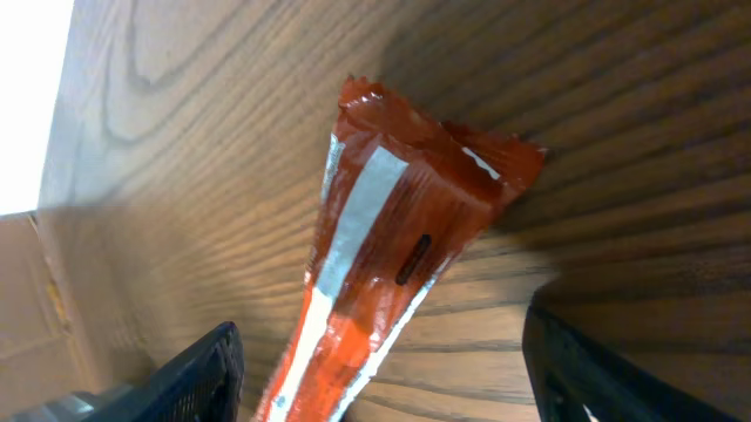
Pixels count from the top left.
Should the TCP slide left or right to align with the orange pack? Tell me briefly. From what I can see, right.
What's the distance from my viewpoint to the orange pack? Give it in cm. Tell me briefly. I'd estimate 7.8 cm.
